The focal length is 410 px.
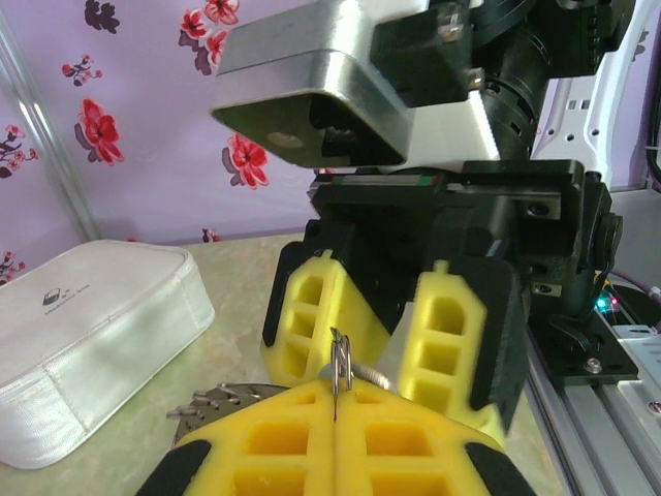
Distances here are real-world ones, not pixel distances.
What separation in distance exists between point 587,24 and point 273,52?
0.17 meters

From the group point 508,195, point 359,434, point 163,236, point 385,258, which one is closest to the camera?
point 359,434

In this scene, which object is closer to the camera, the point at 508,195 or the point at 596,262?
the point at 508,195

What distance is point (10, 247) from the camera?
0.67m

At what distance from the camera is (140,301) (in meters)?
0.42

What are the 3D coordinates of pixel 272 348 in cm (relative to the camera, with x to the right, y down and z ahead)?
(-2.0, 3.5, 14.0)

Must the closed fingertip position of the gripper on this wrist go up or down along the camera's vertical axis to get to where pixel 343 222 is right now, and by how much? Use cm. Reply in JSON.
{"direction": "up", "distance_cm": 3.9}

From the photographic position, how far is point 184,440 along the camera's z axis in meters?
0.06

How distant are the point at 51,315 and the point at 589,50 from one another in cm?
50.0

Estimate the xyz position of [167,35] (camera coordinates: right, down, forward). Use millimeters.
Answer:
(-261, -339, 644)

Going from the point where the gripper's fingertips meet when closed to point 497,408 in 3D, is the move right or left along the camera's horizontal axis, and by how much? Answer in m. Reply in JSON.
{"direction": "right", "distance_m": 0.041}

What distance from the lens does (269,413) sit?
0.07m

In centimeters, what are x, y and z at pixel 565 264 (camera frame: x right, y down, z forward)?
(7.5, 0.5, 12.9)

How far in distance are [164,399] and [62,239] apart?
0.52 metres

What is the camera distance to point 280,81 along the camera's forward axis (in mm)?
90

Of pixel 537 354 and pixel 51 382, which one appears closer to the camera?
pixel 51 382

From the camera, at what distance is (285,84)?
0.09 m

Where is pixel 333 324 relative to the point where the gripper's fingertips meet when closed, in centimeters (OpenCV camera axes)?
(0.0, -0.4, 3.9)

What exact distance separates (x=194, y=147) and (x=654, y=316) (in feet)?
2.30

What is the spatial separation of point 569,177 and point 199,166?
712 millimetres

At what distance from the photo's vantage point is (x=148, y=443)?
36.6 cm

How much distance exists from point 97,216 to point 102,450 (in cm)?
57.1

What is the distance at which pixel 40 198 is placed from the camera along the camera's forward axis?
2.382ft

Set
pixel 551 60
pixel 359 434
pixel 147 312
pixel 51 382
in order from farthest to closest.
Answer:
pixel 147 312 → pixel 51 382 → pixel 551 60 → pixel 359 434

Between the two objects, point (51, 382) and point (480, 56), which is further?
point (51, 382)

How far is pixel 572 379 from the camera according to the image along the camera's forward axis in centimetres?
34.6

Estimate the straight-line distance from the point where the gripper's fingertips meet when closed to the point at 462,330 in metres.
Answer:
0.04
